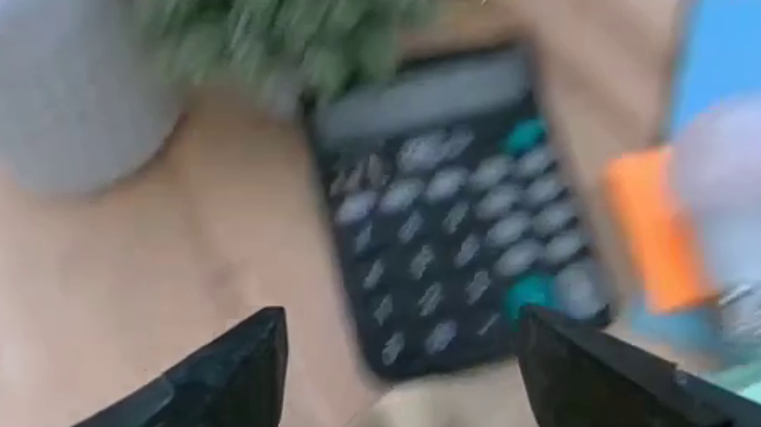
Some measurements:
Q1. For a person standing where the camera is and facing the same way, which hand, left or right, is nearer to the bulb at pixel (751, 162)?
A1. right

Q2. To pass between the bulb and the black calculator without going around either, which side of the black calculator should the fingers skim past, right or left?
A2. right

